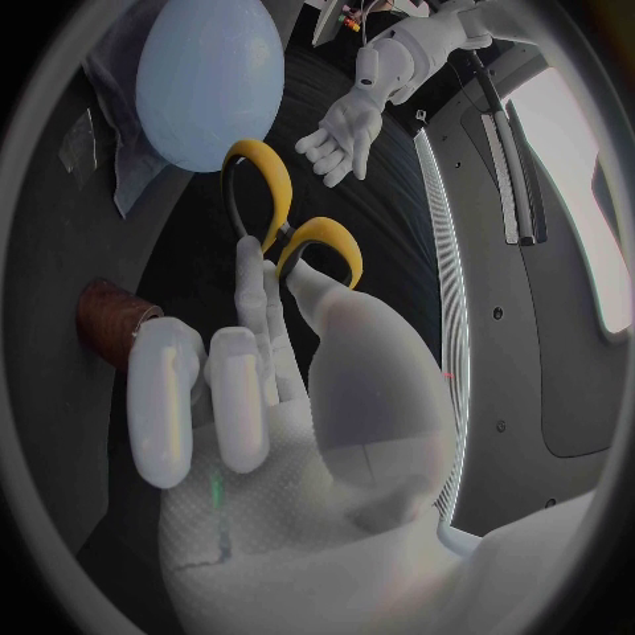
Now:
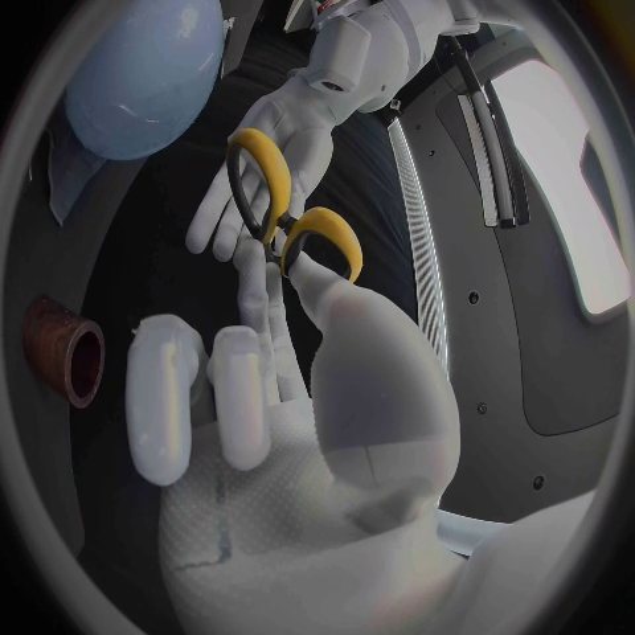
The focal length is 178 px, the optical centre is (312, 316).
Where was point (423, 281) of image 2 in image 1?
[449, 294]
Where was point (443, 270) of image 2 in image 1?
[468, 285]
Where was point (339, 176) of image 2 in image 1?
[367, 188]
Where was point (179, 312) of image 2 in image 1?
[217, 309]
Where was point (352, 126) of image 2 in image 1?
[381, 139]
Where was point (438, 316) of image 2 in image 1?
[462, 330]
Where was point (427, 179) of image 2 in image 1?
[454, 191]
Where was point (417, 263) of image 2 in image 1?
[442, 276]
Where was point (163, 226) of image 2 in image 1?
[203, 229]
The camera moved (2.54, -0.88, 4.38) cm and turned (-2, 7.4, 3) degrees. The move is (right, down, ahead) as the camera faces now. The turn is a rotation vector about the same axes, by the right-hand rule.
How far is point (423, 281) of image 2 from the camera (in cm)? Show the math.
Same point in image 1: (449, 294)
Lens distortion: too large to triangulate
Estimated depth ≈ 140.8 cm
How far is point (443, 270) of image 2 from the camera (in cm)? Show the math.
Same point in image 1: (468, 285)
Lens distortion: too large to triangulate
Estimated depth ≈ 126.7 cm
